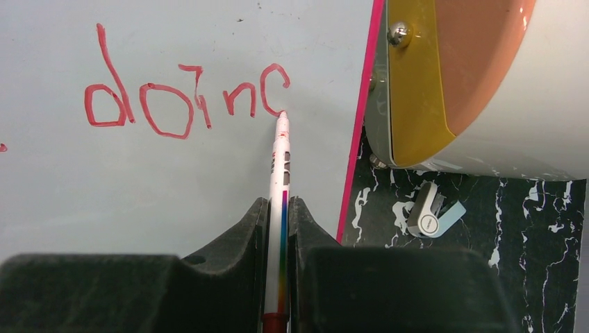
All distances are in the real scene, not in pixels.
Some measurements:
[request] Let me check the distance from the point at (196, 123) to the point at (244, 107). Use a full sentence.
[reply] From the point at (196, 123) to the point at (244, 107) it is 3.2 cm.
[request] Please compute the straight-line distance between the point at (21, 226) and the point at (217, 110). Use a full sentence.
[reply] The distance separating the point at (21, 226) and the point at (217, 110) is roughly 16.4 cm.
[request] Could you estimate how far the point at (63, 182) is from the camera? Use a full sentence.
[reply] The z-distance from the camera to the point at (63, 182) is 19.2 cm.
